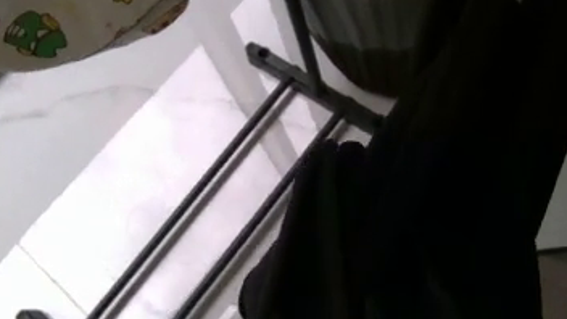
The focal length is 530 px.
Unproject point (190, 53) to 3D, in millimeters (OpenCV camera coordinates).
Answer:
(-216, -246, 1245)

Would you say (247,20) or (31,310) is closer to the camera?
(31,310)

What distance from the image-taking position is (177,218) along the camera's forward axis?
1052 millimetres

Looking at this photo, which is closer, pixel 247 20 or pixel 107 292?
pixel 107 292

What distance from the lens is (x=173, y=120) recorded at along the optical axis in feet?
3.867

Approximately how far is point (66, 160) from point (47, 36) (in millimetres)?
760

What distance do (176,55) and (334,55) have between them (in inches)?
16.57

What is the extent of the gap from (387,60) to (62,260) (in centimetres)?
76.8

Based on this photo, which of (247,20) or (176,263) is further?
(247,20)

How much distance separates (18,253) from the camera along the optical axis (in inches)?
43.96

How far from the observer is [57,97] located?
50.07 inches

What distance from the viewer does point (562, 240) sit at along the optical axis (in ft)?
2.950

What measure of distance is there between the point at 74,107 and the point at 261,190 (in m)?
0.522

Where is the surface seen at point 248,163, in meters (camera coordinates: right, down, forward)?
(-0.071, 0.010, 1.093)

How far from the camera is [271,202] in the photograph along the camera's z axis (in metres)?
1.024

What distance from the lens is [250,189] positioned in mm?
1067

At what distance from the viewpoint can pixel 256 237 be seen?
1.022 meters

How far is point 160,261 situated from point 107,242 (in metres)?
0.130

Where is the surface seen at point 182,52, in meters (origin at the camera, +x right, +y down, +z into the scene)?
(-0.237, -0.251, 1.252)

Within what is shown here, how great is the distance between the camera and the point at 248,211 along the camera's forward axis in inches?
41.26

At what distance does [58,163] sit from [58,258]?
224 mm
